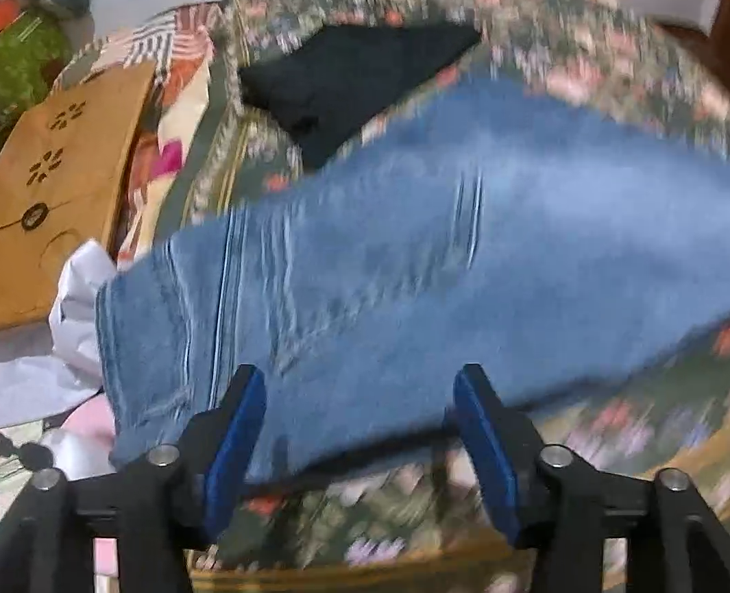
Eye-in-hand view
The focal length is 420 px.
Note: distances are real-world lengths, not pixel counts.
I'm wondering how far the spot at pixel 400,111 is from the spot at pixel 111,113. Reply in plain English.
It comes to 48.7 centimetres.
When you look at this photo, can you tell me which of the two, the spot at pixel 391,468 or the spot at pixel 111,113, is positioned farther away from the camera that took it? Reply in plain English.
The more distant is the spot at pixel 111,113.
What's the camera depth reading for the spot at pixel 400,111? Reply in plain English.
Roughly 33.7 centimetres from the viewpoint.
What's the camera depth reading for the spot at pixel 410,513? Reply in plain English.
Approximately 16.0 centimetres.
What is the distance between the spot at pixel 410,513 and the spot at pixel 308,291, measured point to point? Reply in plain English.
It comes to 12.1 centimetres.
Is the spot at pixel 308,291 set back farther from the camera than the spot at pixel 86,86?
no
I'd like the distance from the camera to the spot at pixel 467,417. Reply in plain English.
Estimated at 10.3 centimetres.
